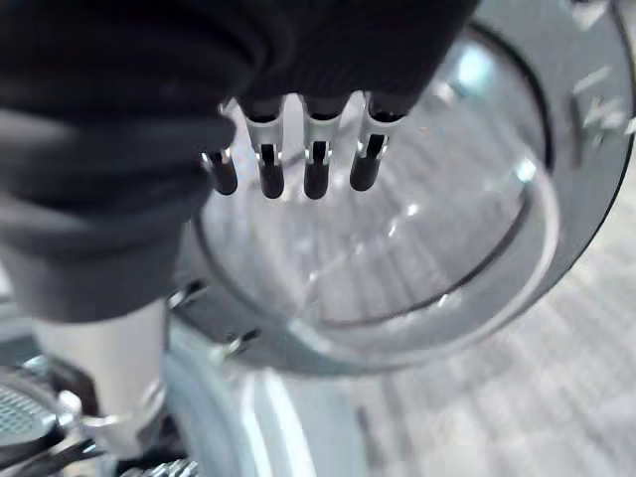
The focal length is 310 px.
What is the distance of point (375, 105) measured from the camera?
0.109 meters

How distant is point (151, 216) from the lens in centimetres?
6.2

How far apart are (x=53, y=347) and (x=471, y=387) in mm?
534

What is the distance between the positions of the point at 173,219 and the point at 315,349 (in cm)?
24.6

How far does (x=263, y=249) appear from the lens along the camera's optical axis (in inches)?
12.02

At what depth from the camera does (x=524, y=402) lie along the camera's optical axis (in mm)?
427

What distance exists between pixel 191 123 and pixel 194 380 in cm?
29.2

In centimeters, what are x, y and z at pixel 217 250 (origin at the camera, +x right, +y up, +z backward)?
(-8.5, 0.5, -28.2)

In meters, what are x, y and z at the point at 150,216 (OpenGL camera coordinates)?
(-0.032, 0.008, -0.062)

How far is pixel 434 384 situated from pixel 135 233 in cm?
54.9

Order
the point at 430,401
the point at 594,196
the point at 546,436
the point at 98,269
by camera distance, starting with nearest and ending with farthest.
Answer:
the point at 98,269 < the point at 594,196 < the point at 546,436 < the point at 430,401

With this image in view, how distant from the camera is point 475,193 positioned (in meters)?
0.335

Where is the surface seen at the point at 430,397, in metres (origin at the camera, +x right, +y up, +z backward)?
(0.192, -0.226, -0.500)

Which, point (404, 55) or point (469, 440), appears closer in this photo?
point (404, 55)

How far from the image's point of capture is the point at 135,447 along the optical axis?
0.122 m

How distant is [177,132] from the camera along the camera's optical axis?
0.185 ft

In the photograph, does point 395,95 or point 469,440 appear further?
point 469,440

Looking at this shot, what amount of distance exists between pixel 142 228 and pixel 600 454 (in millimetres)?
522

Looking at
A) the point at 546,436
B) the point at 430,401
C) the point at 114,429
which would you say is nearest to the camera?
the point at 114,429

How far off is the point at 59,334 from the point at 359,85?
0.095 metres

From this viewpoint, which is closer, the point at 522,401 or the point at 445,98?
the point at 445,98

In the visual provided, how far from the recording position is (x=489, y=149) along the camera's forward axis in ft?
1.010

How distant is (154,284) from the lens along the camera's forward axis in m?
0.076
